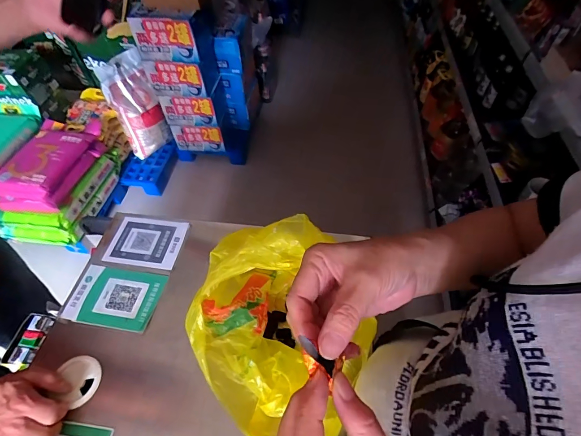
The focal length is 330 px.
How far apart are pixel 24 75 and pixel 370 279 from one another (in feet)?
6.45

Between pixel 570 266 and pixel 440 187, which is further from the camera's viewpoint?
pixel 440 187

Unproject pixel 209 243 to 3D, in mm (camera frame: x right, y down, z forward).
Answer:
(-226, 72, 928)

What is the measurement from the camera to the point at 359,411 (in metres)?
0.19

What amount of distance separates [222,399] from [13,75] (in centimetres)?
182.3

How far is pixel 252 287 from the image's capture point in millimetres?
464

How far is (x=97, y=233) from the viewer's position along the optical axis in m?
0.73

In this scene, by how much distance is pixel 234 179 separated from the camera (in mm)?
2044

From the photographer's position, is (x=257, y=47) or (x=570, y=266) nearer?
(x=570, y=266)

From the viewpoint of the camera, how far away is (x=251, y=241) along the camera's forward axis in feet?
1.68

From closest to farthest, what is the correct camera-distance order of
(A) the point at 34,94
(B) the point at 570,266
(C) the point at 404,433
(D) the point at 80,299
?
(B) the point at 570,266
(C) the point at 404,433
(D) the point at 80,299
(A) the point at 34,94

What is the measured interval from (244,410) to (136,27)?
1605 mm

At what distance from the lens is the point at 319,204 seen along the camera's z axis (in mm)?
2455

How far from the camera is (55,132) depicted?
61.55 inches

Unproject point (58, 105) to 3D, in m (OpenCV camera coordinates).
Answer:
(-1.240, -0.600, 1.775)

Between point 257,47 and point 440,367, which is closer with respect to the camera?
point 440,367

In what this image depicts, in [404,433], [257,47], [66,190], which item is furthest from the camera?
[257,47]

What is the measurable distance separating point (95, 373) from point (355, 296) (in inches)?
17.62

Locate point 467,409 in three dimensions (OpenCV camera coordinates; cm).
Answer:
(11.0, 11.9, 20.7)

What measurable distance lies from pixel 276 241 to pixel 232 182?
1.60 meters

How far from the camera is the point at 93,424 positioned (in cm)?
43.8

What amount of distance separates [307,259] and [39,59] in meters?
2.03

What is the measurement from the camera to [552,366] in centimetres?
18.2
